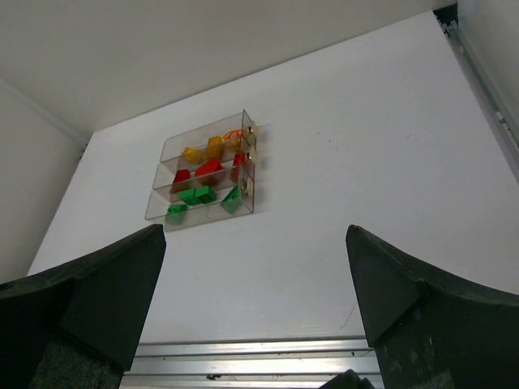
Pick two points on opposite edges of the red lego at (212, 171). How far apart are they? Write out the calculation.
Real size ~ 6.2 cm
Opposite edges: (199, 181), (221, 165)
Apparent size = sqrt((221 - 199)**2 + (181 - 165)**2) = 27 px
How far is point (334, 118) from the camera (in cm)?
67.5
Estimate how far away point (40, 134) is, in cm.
101.6
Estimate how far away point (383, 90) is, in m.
0.662
